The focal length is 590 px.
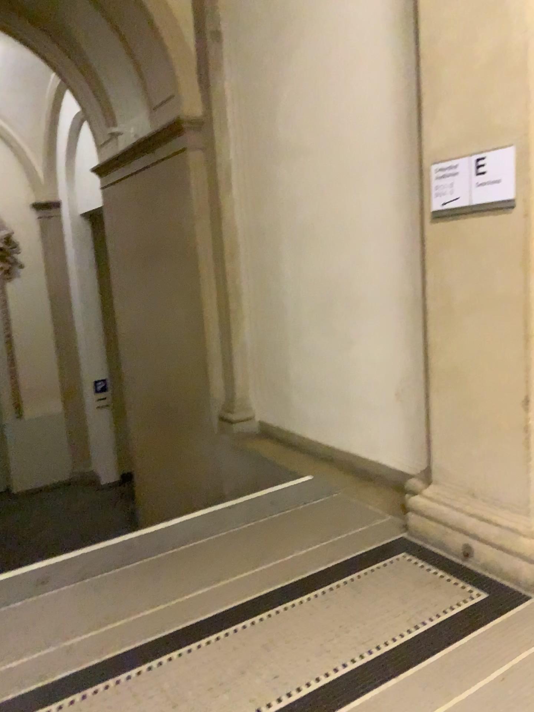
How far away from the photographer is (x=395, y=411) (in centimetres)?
353

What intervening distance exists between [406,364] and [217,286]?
2.01m

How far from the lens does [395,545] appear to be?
9.74ft

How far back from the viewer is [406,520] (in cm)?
305

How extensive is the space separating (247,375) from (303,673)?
2.98 metres

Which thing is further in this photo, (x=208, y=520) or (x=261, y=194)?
(x=261, y=194)

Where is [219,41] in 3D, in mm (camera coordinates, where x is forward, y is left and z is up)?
(4648, 363, 2412)

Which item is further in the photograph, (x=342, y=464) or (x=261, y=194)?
(x=261, y=194)

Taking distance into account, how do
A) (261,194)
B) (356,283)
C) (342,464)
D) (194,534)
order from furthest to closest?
(261,194) > (342,464) > (356,283) > (194,534)

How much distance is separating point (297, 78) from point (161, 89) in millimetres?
1372

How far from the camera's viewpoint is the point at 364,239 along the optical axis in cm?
358

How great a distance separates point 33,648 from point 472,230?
97.7 inches

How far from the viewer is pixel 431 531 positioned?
2.89 m

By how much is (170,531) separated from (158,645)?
3.27ft

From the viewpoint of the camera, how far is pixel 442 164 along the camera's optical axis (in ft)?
8.63

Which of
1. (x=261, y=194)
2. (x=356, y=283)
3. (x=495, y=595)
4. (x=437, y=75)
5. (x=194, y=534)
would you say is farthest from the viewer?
(x=261, y=194)

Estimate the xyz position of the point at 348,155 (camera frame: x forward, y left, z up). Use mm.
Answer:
(3596, -498, 1172)

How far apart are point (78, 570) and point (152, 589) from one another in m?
0.47

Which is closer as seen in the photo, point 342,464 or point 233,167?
point 342,464

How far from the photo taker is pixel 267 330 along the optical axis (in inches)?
185

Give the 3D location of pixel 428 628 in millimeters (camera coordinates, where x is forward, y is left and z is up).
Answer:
(2268, -624, -1077)

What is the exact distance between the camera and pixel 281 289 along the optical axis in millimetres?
4430

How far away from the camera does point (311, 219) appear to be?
13.1 feet
